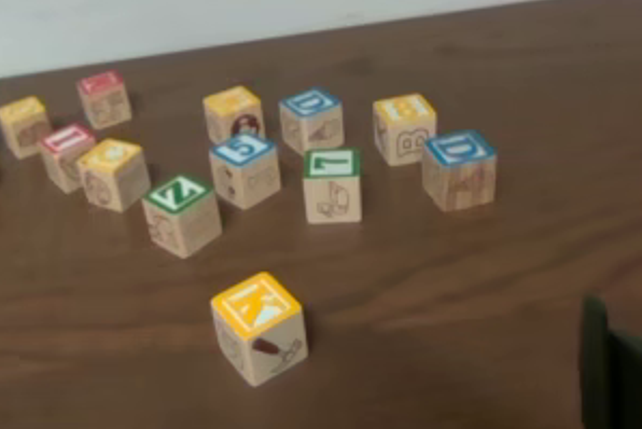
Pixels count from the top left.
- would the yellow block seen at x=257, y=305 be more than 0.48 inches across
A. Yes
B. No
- A.
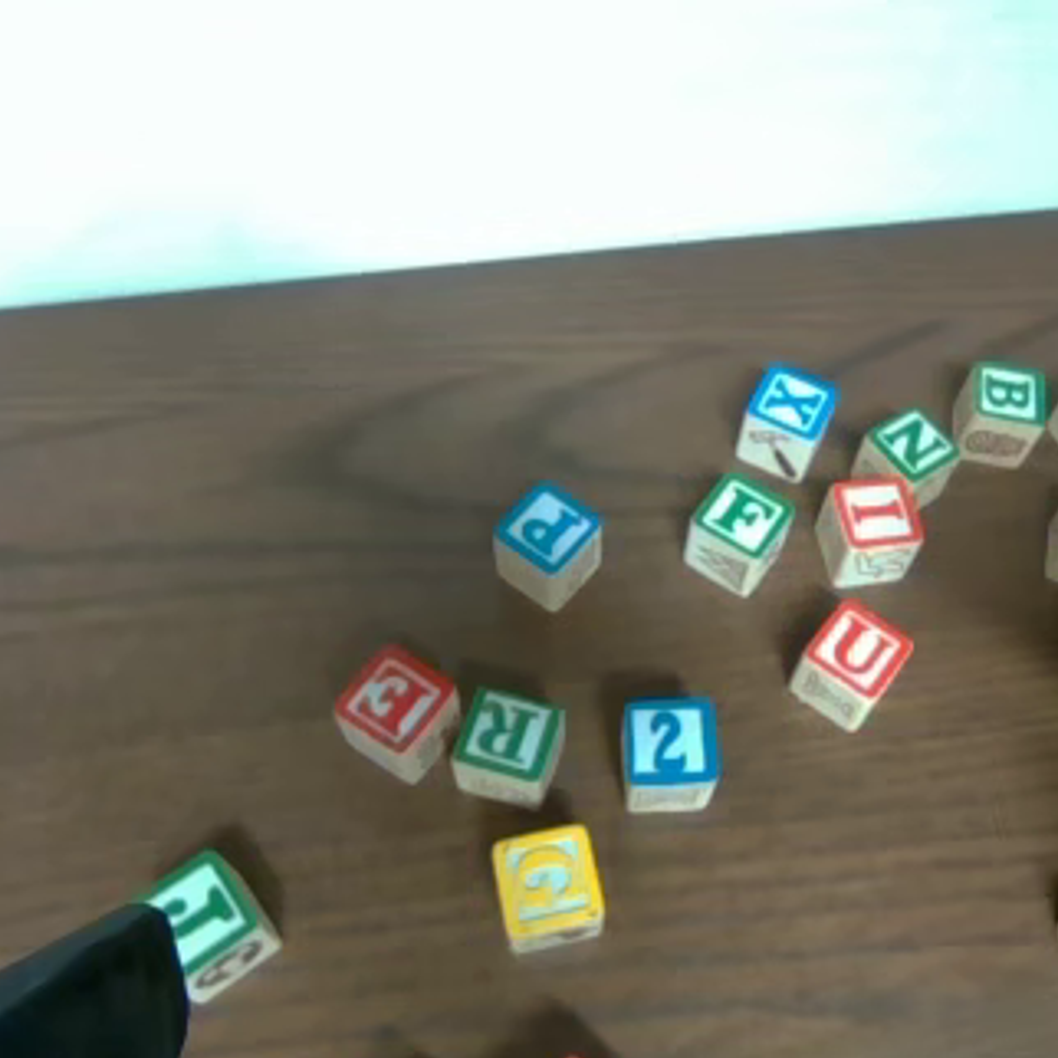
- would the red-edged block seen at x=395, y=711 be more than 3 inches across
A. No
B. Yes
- A.
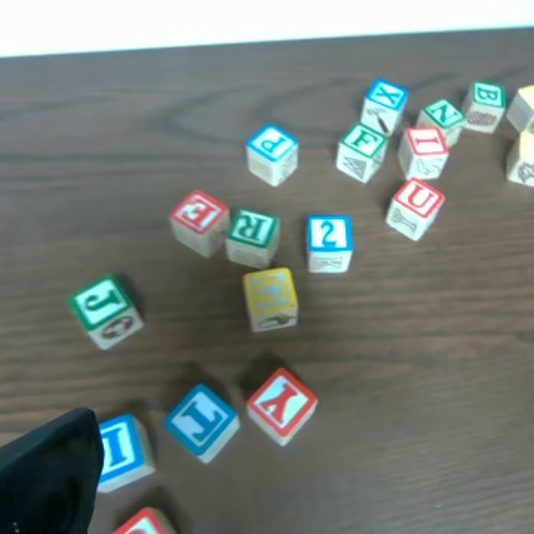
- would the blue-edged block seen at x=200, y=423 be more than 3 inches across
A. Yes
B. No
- B.
